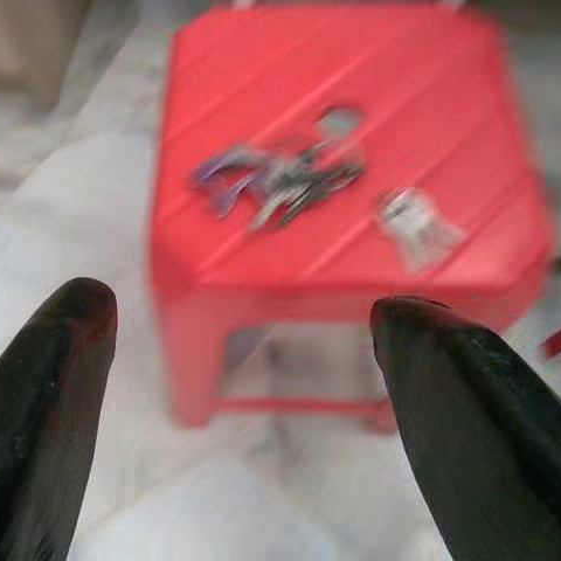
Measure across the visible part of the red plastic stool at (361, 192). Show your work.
Real size ≈ 25.1 cm
Opposite edges: (151, 226), (531, 165)
Apparent size = sqrt((531 - 151)^2 + (226 - 165)^2) = 385 px
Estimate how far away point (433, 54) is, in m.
0.355
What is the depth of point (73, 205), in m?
0.840
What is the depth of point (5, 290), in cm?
78.9
